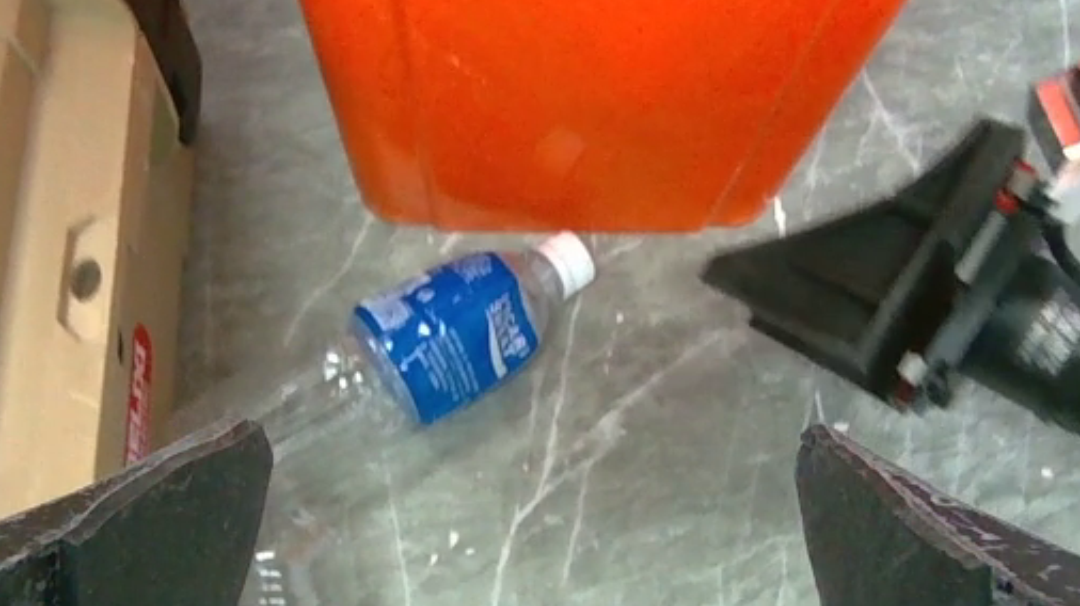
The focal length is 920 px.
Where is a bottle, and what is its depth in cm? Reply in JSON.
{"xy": [440, 336], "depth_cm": 41.6}
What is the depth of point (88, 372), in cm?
27.0
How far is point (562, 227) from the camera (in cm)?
50.3
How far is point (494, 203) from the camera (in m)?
0.480
